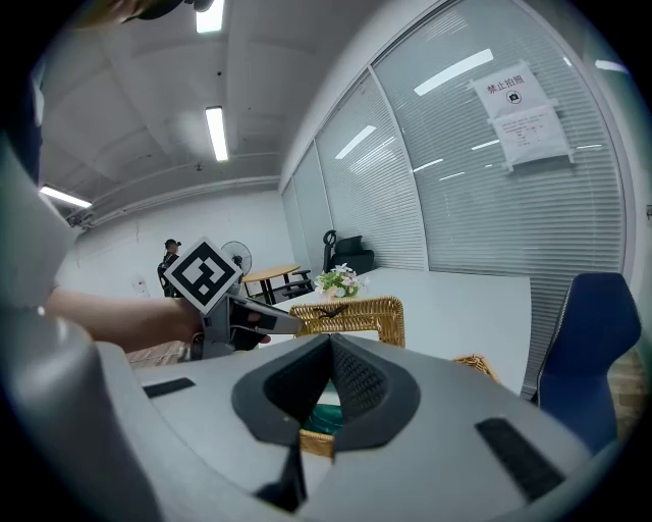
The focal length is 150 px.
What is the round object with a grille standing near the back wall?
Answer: An electric fan
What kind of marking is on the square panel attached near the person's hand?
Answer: A black and white fiducial marker pattern
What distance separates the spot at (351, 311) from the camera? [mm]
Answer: It's about 212 mm away.
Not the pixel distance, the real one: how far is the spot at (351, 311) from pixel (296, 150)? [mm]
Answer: Best guess: 2705 mm.
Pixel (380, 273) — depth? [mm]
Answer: 1080 mm.
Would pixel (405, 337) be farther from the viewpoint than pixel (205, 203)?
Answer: no
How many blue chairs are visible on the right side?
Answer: There is one blue chair.
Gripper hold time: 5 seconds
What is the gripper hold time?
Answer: 5 seconds
